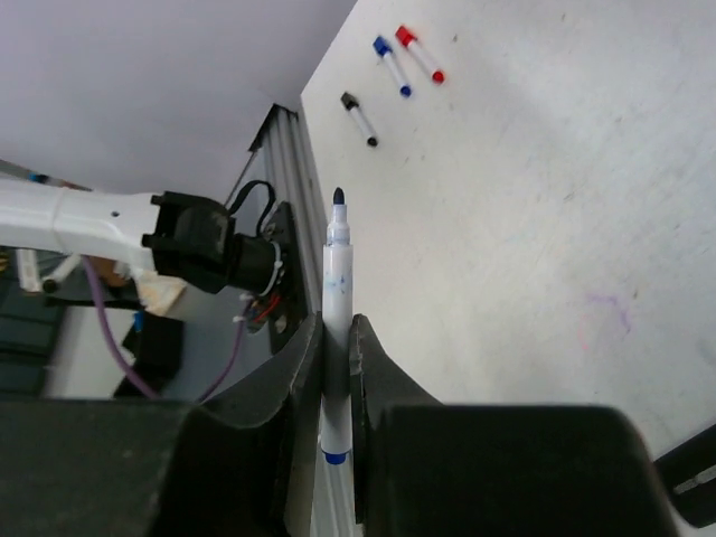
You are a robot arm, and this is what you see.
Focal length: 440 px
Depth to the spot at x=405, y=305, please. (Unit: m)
0.329 metres.
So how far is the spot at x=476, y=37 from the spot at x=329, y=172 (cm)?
20.9 centimetres.
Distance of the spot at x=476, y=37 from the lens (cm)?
34.2 centimetres.
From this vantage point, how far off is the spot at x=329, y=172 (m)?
0.494 metres.
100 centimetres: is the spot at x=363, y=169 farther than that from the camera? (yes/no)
No.
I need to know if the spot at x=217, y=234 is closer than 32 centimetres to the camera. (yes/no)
No.
